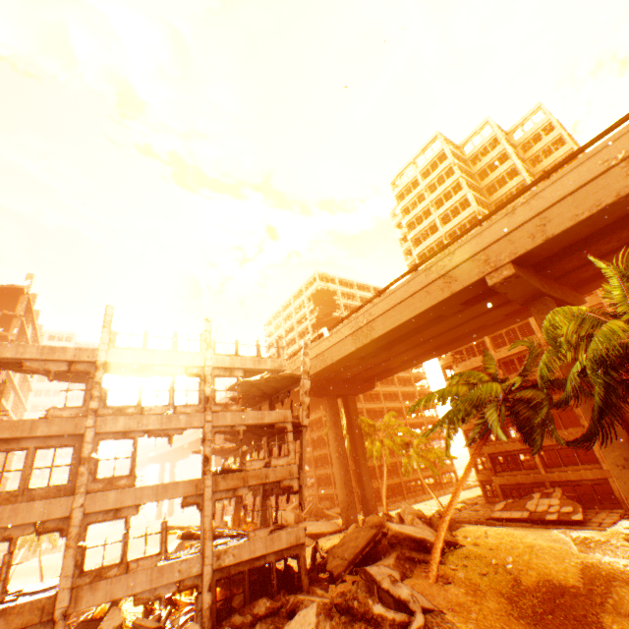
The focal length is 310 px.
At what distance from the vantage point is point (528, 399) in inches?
554

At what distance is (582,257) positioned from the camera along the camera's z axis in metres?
19.2

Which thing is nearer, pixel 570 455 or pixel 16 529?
pixel 16 529

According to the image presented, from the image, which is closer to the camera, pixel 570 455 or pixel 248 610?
pixel 248 610

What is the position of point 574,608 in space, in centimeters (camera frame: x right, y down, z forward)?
(1281, 1450, 1549)

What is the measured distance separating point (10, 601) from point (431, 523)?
23.6 m

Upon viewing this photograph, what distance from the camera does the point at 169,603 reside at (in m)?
17.5

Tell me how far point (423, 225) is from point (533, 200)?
29.2m

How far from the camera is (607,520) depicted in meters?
23.9

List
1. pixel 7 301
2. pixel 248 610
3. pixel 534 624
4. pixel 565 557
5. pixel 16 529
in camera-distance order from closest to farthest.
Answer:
pixel 16 529
pixel 248 610
pixel 534 624
pixel 565 557
pixel 7 301

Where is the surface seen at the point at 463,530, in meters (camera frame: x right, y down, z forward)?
(11.80, 17.09, 24.92)

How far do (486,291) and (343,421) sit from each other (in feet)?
93.4

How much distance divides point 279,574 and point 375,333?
17.2m

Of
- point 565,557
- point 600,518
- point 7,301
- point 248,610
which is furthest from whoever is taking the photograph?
point 7,301

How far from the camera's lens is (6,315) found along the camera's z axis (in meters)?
35.8

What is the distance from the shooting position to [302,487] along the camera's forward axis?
17953 mm

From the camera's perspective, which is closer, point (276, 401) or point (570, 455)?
point (276, 401)

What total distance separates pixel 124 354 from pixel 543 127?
57.0m

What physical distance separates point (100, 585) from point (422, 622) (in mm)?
11596

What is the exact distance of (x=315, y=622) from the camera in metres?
11.3

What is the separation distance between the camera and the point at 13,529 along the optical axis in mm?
11211

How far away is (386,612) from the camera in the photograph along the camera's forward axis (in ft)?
36.8

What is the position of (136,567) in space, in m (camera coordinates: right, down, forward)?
(-7.08, 10.05, 12.48)
